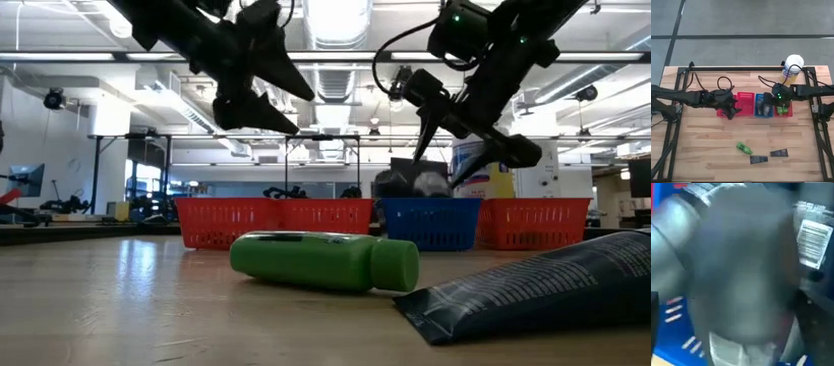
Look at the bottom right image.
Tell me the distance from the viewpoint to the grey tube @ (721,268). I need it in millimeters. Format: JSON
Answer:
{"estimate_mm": 96}
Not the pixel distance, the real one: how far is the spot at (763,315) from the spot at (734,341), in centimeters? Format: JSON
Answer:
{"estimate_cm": 1.5}
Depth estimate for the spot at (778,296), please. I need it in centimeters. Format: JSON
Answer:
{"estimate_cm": 10.0}
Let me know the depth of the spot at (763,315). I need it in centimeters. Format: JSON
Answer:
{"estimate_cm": 9.9}
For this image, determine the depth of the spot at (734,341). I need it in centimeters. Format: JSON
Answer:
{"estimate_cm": 10.4}
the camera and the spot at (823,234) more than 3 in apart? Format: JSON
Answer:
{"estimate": true}
